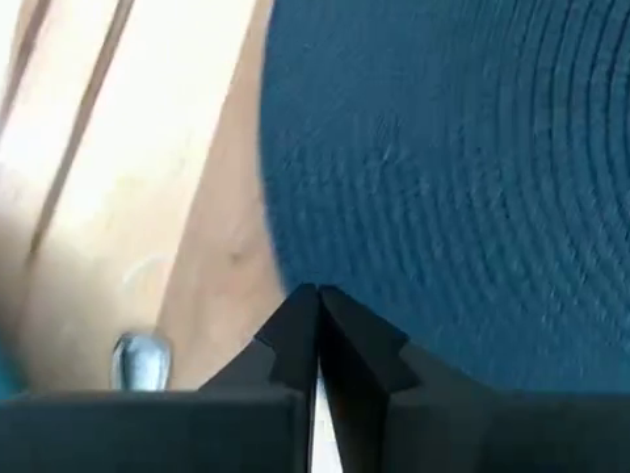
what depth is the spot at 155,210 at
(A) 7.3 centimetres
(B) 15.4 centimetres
B
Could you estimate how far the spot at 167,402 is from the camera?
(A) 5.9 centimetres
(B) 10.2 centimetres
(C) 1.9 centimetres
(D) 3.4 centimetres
D
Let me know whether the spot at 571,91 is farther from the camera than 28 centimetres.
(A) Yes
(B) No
B
